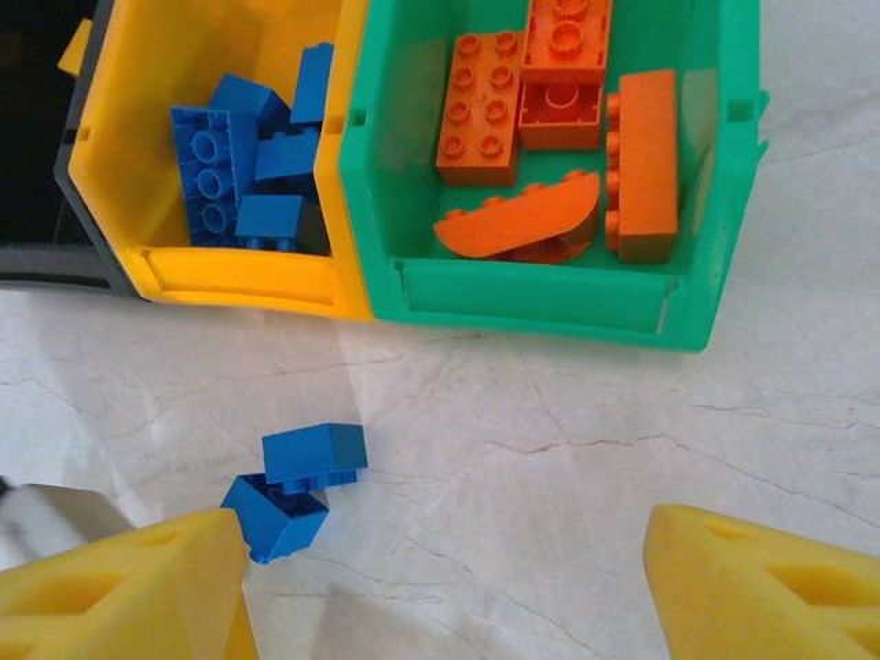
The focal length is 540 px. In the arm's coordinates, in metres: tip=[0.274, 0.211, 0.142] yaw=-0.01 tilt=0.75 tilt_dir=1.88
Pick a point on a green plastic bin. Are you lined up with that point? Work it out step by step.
Green plastic bin: at (597, 296)
Going straight down, the gripper lands at: (535, 496)
Offset right in the picture ≈ 0.029 m
Offset up in the picture ≈ 0.065 m
Picture right, in the arm's axes = (cos(yaw), sin(yaw)) = (cos(-0.01), sin(-0.01)) = (1.000, -0.010)
Picture up, in the arm's axes = (-sin(yaw), cos(yaw)) = (0.010, 1.000)
Move = offset right · picture right + offset up · picture up = 0.029 · (1.000, -0.010) + 0.065 · (0.010, 1.000) = (0.030, 0.065) m
Goal = tip + move = (0.274, 0.211) + (0.030, 0.065) = (0.304, 0.276) m
Length of the move = √(0.030² + 0.065²) = 0.072 m
Lined up (within 0.02 m)? 0.072 ≥ 0.02, so no
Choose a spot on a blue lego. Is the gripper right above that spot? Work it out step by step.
Blue lego: at (279, 523)
Going straight down, the gripper lands at: (535, 496)
Offset right in the picture ≈ -0.096 m
Offset up in the picture ≈ -0.010 m
Picture right, in the arm's axes = (cos(yaw), sin(yaw)) = (cos(-0.01), sin(-0.01)) = (1.000, -0.010)
Picture up, in the arm's axes = (-sin(yaw), cos(yaw)) = (0.010, 1.000)
Move = offset right · picture right + offset up · picture up = -0.096 · (1.000, -0.010) + (-0.010) · (0.010, 1.000) = (-0.096, -0.009) m
Goal = tip + move = (0.274, 0.211) + (-0.096, -0.009) = (0.178, 0.202) m
Length of the move = √((-0.096)² + (-0.009)²) = 0.096 m
Lined up (within 0.02 m)? 0.096 ≥ 0.02, so no
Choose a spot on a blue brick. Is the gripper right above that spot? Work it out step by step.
Blue brick: at (237, 92)
Going straight down, the gripper lands at: (535, 496)
Offset right in the picture ≈ -0.124 m
Offset up in the picture ≈ 0.184 m
Picture right, in the arm's axes = (cos(yaw), sin(yaw)) = (cos(-0.01), sin(-0.01)) = (1.000, -0.010)
Picture up, in the arm's axes = (-sin(yaw), cos(yaw)) = (0.010, 1.000)
Move = offset right · picture right + offset up · picture up = -0.124 · (1.000, -0.010) + 0.184 · (0.010, 1.000) = (-0.122, 0.185) m
Goal = tip + move = (0.274, 0.211) + (-0.122, 0.185) = (0.152, 0.396) m
Length of the move = √((-0.122)² + 0.185²) = 0.222 m
Lined up (within 0.02 m)? 0.222 ≥ 0.02, so no
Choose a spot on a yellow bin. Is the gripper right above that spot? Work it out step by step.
Yellow bin: at (169, 51)
Going straight down, the gripper lands at: (535, 496)
Offset right in the picture ≈ -0.142 m
Offset up in the picture ≈ 0.192 m
Picture right, in the arm's axes = (cos(yaw), sin(yaw)) = (cos(-0.01), sin(-0.01)) = (1.000, -0.010)
Picture up, in the arm's axes = (-sin(yaw), cos(yaw)) = (0.010, 1.000)
Move = offset right · picture right + offset up · picture up = -0.142 · (1.000, -0.010) + 0.192 · (0.010, 1.000) = (-0.140, 0.193) m
Goal = tip + move = (0.274, 0.211) + (-0.140, 0.193) = (0.134, 0.404) m
Length of the move = √((-0.140)² + 0.193²) = 0.238 m
Lined up (within 0.02 m)? 0.238 ≥ 0.02, so no
